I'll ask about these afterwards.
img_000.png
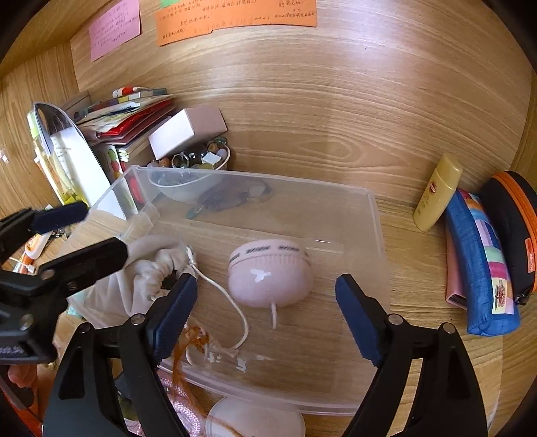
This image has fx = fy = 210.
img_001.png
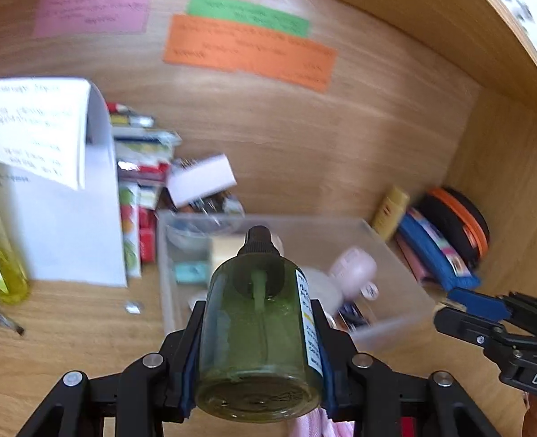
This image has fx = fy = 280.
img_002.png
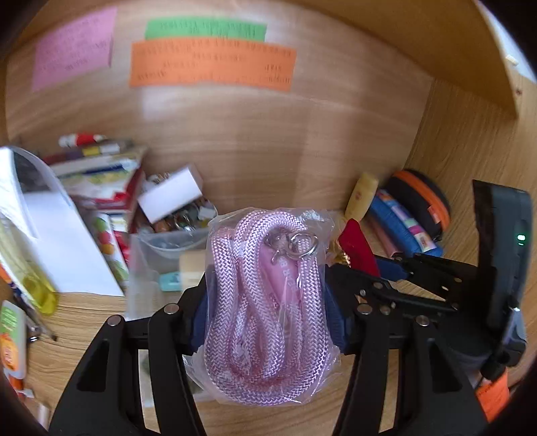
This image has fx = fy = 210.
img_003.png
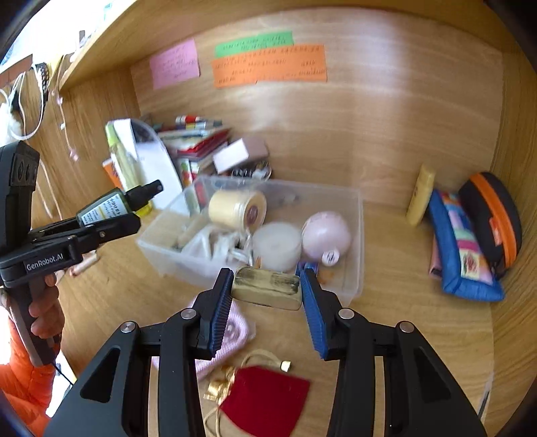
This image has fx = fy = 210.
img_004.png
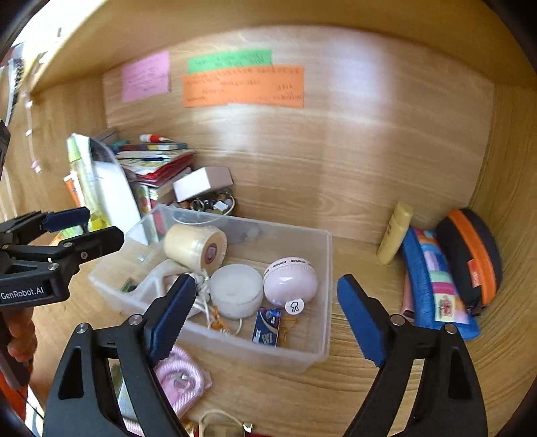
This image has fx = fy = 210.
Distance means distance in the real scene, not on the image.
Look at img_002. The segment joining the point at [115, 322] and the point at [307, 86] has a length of thirty-one centimetres.
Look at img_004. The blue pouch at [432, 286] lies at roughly eighteen centimetres from the camera.
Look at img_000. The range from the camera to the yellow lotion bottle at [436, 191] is eighteen centimetres.
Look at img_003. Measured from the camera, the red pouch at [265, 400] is fourteen centimetres away.
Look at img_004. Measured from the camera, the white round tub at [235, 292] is twenty-two centimetres away.
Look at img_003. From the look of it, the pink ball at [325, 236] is twenty-three centimetres from the camera.
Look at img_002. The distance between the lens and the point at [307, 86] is twenty-four centimetres.
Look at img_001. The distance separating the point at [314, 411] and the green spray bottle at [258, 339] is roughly sixteen centimetres.
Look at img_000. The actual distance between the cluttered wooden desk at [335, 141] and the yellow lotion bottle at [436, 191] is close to fourteen centimetres.
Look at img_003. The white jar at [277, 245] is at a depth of twenty-five centimetres.
